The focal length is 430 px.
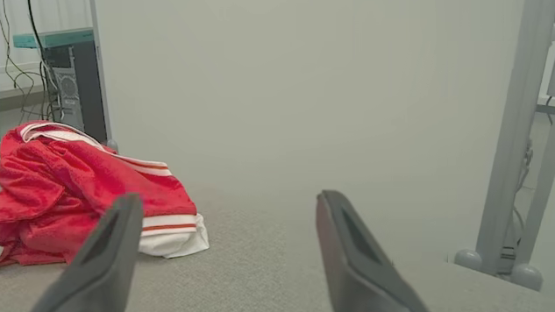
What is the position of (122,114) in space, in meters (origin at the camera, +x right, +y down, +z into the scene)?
(-0.425, -0.114, 1.149)

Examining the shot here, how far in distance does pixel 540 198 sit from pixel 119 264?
0.681 m

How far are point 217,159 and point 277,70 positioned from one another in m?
0.269

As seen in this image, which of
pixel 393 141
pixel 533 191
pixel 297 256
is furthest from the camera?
pixel 393 141

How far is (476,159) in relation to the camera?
66.2 centimetres

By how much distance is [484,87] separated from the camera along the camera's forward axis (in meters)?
0.632

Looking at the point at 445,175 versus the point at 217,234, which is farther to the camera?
the point at 445,175

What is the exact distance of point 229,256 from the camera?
0.420 m

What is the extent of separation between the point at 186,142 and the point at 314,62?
404 mm

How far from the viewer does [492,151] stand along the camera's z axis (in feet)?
2.129

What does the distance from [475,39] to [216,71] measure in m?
0.487

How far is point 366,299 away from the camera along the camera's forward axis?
7.8 centimetres

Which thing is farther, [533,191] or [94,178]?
[533,191]

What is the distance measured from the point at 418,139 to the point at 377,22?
0.191m

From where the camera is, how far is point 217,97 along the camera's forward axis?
0.927 metres

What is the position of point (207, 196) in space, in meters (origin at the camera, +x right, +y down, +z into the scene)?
(-0.094, 0.054, 0.567)

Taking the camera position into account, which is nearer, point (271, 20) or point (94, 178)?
point (94, 178)

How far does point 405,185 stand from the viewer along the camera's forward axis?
73.6 centimetres

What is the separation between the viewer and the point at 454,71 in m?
0.647

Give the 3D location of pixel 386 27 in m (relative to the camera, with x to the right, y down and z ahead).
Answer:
(0.162, -0.194, 0.685)

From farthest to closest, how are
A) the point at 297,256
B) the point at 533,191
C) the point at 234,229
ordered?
the point at 533,191 > the point at 234,229 > the point at 297,256

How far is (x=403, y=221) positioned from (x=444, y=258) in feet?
0.272

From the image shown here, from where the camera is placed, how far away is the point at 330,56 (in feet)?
2.456
